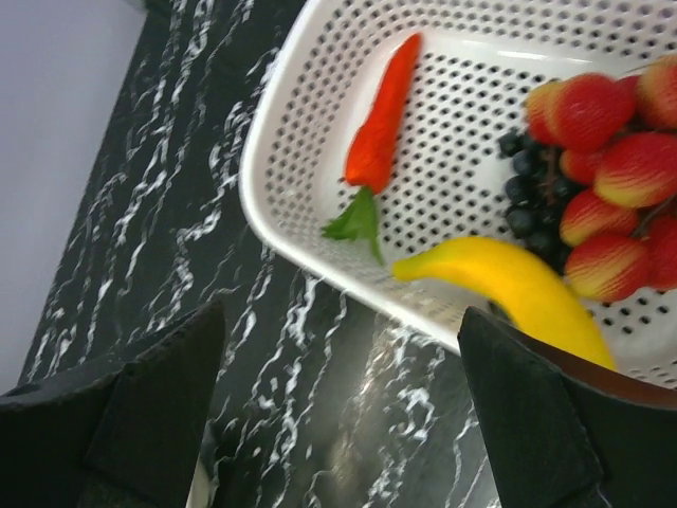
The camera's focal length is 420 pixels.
Say which is nearer to the lens: the white basket near (264, 212) or the yellow banana near (513, 287).
yellow banana

which of pixel (17, 297) and the red pepper near (381, 114) does the camera see from farther away
pixel (17, 297)

Measured from the camera, is pixel (360, 169) farther than pixel (232, 345)?
No

As seen in the photo, which lies farther from the camera: pixel (145, 171) or pixel (47, 420)?
pixel (145, 171)

Tell me the distance from the viewpoint to pixel (386, 77). (in inches) A rough figure will do. Leave out the unit.
14

How far is pixel (382, 74) from where the picture was taken, in inches? A rough figure will do. Leave out the unit.
15

